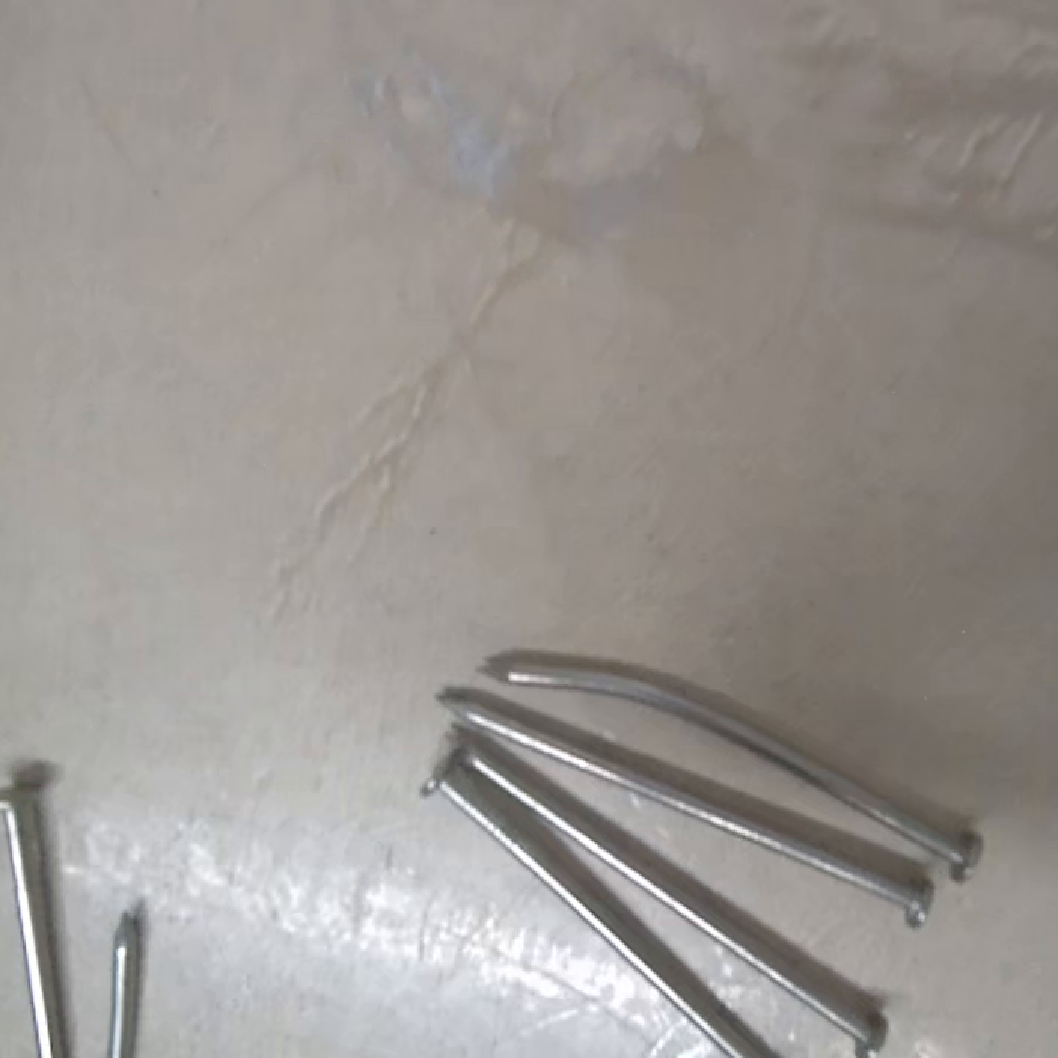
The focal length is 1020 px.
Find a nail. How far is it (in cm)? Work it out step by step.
Pixel: (727, 810)
Opposite edges: (452, 688), (930, 899)
Apparent span = √((930 - 452)² + (899 - 688)²) = 522 px
Actual span ≈ 7.6 cm
Depth = focal length × actual span / apparent span = 1020 × 7.6 / 522 = 14.9 cm
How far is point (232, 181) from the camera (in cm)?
14.0
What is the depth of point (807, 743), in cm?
14.6
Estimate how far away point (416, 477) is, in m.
0.145
